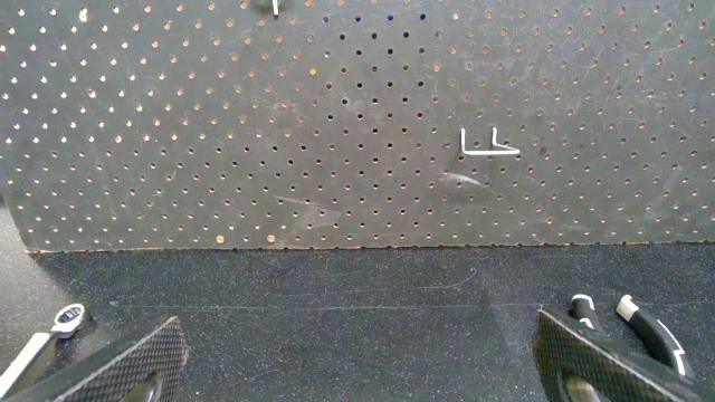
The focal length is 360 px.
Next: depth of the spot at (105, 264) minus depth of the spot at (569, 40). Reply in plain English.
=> 6.4cm farther.
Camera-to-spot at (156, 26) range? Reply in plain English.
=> Depth: 29.0cm.
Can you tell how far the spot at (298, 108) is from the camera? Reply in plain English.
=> Roughly 31.3cm.
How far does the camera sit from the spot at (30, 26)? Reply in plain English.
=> It's 29.1cm away.
